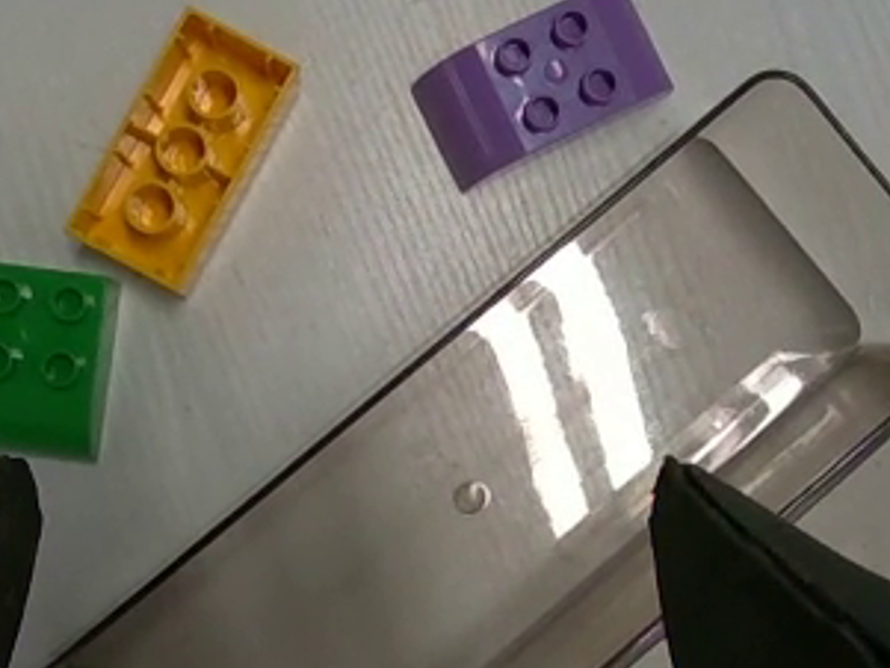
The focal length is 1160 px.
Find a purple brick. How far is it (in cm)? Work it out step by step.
Pixel: (578, 63)
Endpoints: (432, 133), (645, 32)
Size in the image = sqrt((645 - 432)^2 + (133 - 32)^2) = 236 px
Real size ≈ 6.0 cm
Distance = focal length * real size / size in the image = 1160 * 6.0 / 236 = 29.5 cm
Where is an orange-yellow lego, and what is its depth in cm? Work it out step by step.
Pixel: (217, 93)
Endpoints: (124, 265), (247, 40)
Size in the image = sqrt((247 - 124)^2 + (265 - 40)^2) = 256 px
Real size ≈ 6.4 cm
Distance = focal length * real size / size in the image = 1160 * 6.4 / 256 = 29.0 cm
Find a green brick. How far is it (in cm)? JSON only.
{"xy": [45, 320], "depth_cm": 28.4}
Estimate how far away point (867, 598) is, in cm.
9.8
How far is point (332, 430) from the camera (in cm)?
30.5
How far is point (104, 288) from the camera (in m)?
0.286
